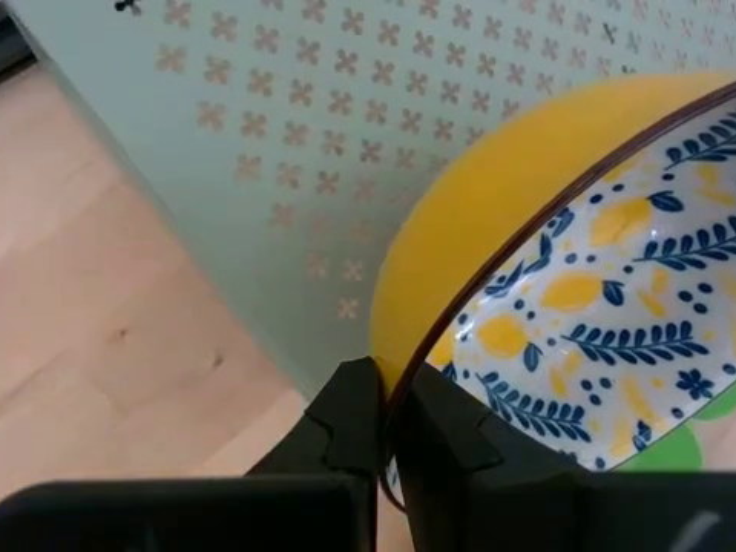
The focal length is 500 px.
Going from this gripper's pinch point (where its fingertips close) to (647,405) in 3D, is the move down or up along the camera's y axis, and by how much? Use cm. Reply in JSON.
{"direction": "down", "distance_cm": 1.9}

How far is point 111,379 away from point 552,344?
21.0 centimetres

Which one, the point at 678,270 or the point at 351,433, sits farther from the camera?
the point at 678,270

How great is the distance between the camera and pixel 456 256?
0.280 feet

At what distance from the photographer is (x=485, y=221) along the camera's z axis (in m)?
0.085

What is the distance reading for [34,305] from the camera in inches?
8.91

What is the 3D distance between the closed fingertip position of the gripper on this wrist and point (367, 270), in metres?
0.037

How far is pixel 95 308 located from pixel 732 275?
0.256 m

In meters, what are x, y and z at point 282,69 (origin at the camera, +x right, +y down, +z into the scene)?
(-0.022, -0.052, 0.124)

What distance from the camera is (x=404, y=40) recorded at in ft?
0.448

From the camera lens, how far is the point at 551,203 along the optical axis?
0.077 meters

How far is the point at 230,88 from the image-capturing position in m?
0.119

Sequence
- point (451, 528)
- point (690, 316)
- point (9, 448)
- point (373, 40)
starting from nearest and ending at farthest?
1. point (451, 528)
2. point (373, 40)
3. point (690, 316)
4. point (9, 448)

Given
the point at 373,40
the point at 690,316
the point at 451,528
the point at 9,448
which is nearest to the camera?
the point at 451,528

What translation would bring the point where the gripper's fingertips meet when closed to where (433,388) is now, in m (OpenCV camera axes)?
(0.010, -0.001, -0.025)

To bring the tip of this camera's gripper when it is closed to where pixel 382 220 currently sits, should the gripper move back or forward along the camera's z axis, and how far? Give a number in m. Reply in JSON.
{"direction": "forward", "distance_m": 0.030}

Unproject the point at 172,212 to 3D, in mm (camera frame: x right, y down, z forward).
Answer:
(-48, -16, 118)

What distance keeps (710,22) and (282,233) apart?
166 mm

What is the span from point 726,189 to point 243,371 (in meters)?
0.223

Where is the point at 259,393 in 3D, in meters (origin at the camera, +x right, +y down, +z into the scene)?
(-0.061, 0.066, 0.275)

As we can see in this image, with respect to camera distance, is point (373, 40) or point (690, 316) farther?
point (690, 316)

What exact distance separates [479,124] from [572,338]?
0.071 meters

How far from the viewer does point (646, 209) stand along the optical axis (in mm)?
145

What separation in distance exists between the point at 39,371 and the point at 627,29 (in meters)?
0.283

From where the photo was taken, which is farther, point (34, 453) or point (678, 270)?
point (34, 453)

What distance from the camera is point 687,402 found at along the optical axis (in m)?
0.155

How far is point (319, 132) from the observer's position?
13.0 centimetres
